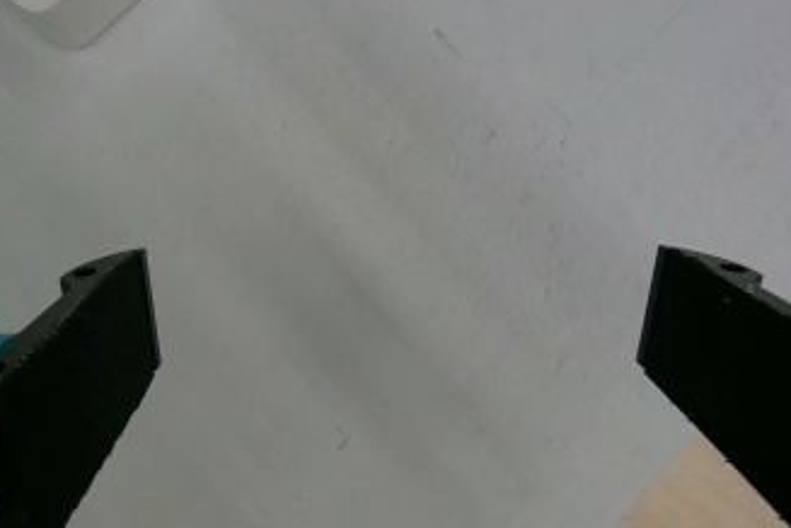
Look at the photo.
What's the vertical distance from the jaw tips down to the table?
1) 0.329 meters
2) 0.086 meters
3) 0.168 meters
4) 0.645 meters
2

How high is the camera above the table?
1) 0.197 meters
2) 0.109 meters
1

